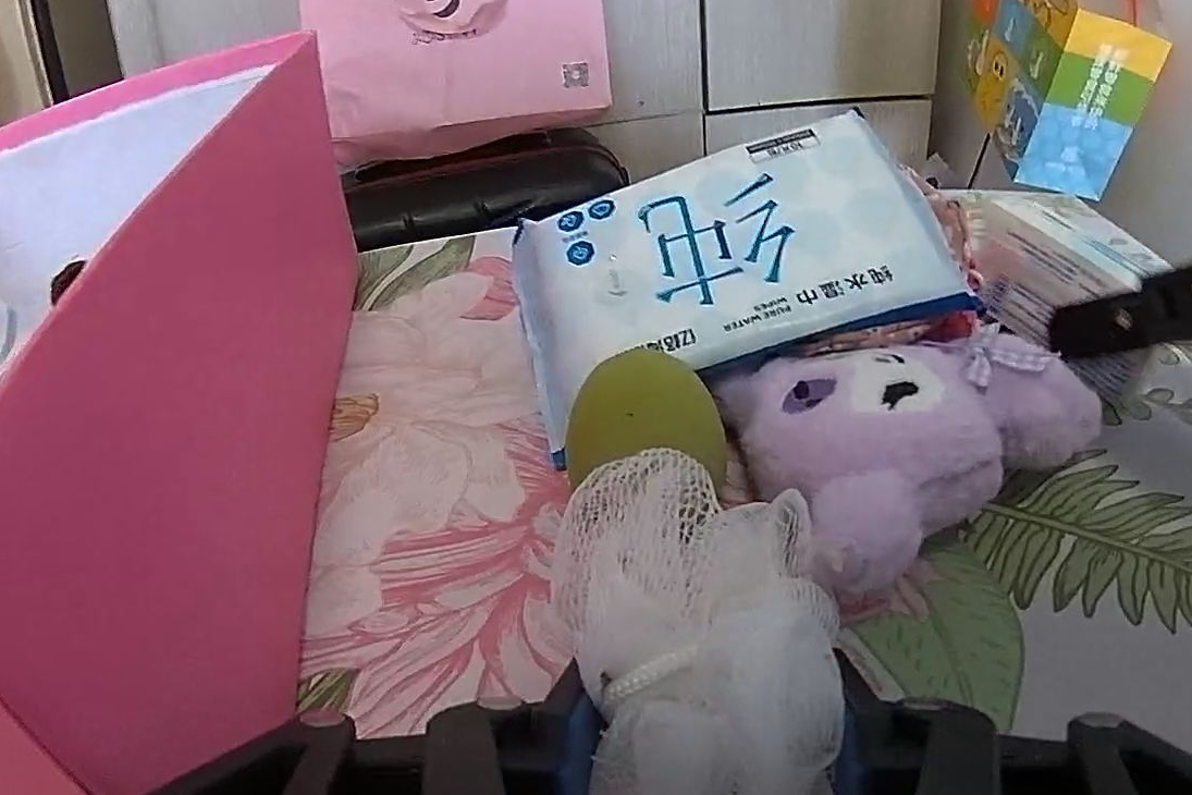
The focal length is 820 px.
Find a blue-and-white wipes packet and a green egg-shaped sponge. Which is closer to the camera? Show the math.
Blue-and-white wipes packet: pixel (751, 251), depth ≈ 21.9 cm
Green egg-shaped sponge: pixel (637, 403), depth ≈ 19.0 cm
Depths: 19.0 < 21.9
Closer: green egg-shaped sponge
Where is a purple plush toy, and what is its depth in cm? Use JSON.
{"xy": [897, 442], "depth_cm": 17.4}
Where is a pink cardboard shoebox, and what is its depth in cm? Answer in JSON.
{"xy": [69, 506], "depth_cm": 8.4}
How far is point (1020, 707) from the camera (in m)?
0.166
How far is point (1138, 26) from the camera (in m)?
0.578
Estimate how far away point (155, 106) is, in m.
0.245
